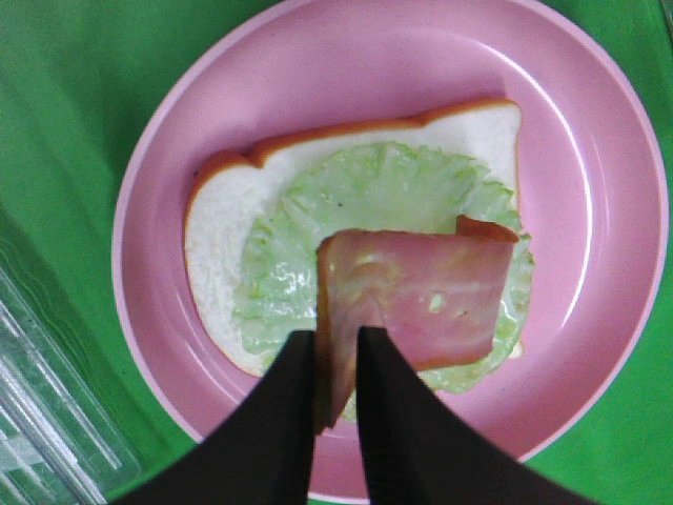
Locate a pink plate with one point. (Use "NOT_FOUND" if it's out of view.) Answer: (347, 63)
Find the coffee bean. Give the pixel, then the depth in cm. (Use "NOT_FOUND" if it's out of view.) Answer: NOT_FOUND
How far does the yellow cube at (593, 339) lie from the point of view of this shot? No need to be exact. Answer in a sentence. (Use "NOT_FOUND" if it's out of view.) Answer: NOT_FOUND
